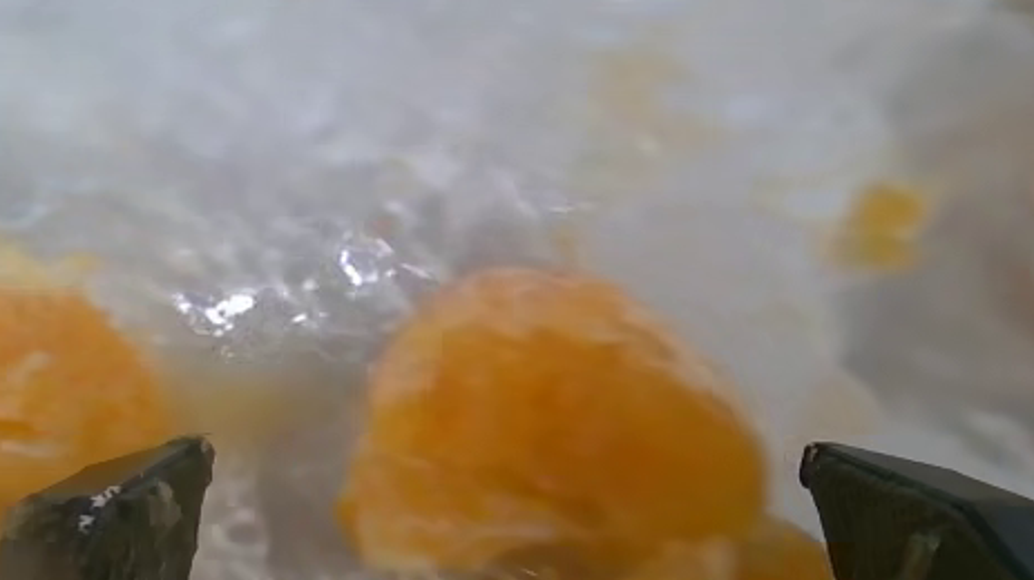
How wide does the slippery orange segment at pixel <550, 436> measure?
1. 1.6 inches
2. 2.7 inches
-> 1
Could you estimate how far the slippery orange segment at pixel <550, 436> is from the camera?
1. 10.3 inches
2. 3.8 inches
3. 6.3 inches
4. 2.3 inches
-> 2
